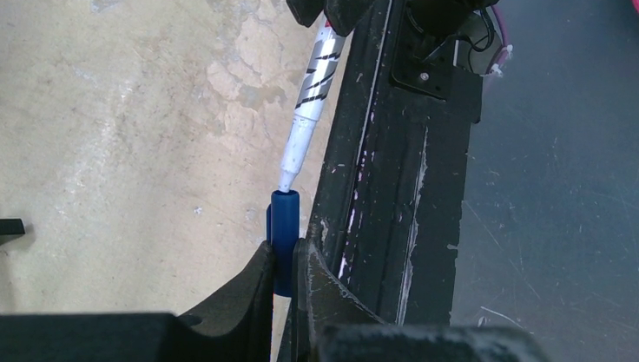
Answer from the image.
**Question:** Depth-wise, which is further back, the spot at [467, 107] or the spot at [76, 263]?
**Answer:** the spot at [467, 107]

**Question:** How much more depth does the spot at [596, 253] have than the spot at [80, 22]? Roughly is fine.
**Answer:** ~7 centimeters

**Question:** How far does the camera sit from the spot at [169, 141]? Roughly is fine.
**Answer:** ~33 centimeters

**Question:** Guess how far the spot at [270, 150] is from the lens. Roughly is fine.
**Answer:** ~35 centimeters

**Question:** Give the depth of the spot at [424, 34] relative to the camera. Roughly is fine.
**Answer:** ~42 centimeters

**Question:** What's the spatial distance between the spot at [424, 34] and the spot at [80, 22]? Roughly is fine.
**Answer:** ~35 centimeters

